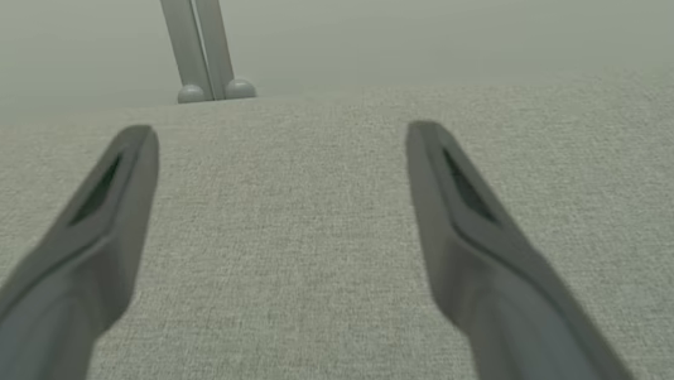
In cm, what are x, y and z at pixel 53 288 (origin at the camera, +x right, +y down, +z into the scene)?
(-3.5, 1.2, 7.5)

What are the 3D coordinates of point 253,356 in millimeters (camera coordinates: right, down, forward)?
(-35, 68, 266)

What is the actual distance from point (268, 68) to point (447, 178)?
0.728m

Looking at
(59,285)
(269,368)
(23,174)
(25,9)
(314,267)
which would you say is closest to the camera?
(59,285)

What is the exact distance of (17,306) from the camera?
0.236 ft

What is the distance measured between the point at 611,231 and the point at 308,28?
0.529 metres

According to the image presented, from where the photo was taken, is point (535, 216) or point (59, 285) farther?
point (535, 216)

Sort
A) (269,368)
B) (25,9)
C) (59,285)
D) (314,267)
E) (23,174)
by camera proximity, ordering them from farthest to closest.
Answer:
(25,9) → (23,174) → (314,267) → (269,368) → (59,285)

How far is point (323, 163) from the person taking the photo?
37.9 centimetres

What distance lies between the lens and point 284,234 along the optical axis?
325 millimetres

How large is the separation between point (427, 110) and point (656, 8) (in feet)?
1.562

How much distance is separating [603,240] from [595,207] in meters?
0.025

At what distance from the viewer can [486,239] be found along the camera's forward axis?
88mm

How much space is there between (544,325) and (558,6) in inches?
29.60

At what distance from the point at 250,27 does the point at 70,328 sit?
2.396 ft

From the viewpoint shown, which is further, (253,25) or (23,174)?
(253,25)

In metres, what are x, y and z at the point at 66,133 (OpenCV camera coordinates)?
(-0.208, -0.042, 0.458)

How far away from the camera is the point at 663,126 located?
0.382 m

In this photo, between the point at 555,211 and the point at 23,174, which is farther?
the point at 23,174

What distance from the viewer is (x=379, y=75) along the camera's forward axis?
80.4 cm

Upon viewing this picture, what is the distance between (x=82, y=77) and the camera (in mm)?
804

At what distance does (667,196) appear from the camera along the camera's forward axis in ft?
1.078

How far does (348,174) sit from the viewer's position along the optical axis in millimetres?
365
